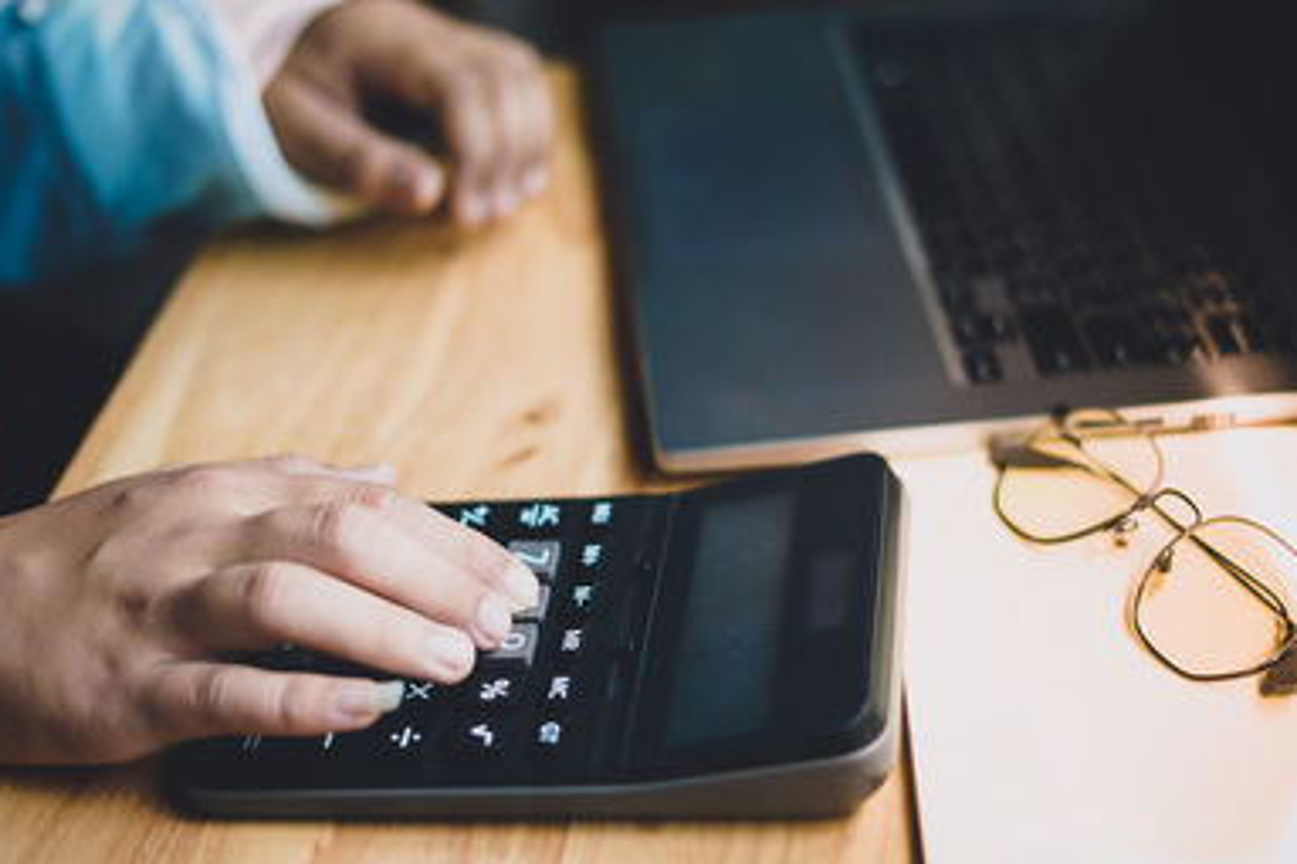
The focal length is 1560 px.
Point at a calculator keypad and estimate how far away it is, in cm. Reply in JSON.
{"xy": [509, 682], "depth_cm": 38.1}
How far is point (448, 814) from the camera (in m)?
0.37
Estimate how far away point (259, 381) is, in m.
0.50
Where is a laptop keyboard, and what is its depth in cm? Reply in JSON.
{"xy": [1051, 208], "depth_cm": 54.2}
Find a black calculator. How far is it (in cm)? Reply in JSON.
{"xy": [631, 672], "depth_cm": 38.1}
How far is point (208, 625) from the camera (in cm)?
38.4
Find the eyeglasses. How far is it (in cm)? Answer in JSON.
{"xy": [1190, 574], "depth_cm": 40.9}
